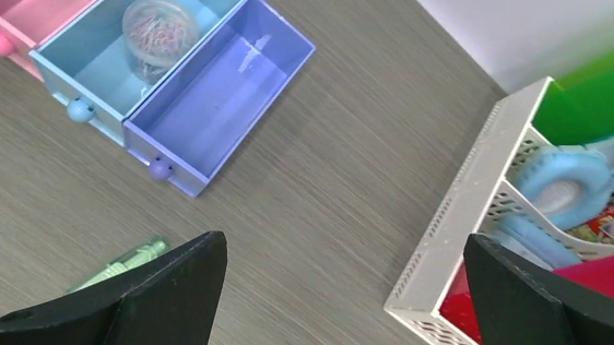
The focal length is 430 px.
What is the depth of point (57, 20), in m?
0.372
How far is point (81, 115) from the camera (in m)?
0.330
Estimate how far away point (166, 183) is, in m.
0.386
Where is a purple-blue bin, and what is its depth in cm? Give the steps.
Location: (186, 131)
Opposite edges: (150, 171), (283, 20)
Span in the image = sqrt((283 - 150)^2 + (171 - 20)^2) = 201 px
Physical span ≈ 18.0 cm
Distance from the camera = focal length * physical span / span in the image = 430 * 18.0 / 201 = 38.5 cm
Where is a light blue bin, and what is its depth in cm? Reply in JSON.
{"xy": [83, 63], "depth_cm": 36.5}
